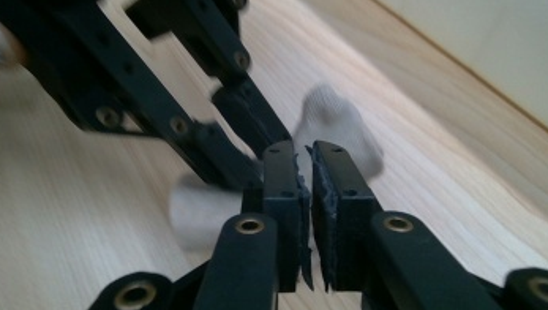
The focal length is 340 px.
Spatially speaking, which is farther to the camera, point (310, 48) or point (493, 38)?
point (310, 48)

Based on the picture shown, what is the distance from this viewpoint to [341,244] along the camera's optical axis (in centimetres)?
7.1

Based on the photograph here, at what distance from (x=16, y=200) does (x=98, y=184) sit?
0.139ft

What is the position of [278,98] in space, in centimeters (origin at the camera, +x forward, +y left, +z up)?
(20.1, -0.3, 3.3)

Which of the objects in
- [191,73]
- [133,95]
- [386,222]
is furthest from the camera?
[191,73]

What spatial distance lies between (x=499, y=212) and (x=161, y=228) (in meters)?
0.161

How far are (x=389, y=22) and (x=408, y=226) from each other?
20.0 cm

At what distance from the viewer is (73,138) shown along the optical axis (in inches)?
7.61

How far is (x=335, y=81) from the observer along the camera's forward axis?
0.205 m

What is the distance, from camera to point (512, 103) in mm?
190

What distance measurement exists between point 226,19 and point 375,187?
0.105 m

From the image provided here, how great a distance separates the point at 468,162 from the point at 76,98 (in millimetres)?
176

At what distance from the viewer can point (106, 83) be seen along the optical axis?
0.103 m

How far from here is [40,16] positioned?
89mm

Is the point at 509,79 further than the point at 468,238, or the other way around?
the point at 509,79

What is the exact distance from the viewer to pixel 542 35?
0.504ft

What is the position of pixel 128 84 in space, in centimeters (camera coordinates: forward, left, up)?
(10.0, 4.3, 2.1)

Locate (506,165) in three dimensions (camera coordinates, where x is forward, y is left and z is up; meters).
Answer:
(0.174, -0.118, -0.005)

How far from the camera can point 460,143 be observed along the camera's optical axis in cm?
18.1

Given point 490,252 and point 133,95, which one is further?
point 490,252

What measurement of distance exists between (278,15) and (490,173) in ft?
0.535

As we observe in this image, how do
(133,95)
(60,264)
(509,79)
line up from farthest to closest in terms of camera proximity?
(509,79)
(60,264)
(133,95)

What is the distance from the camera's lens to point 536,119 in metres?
0.183
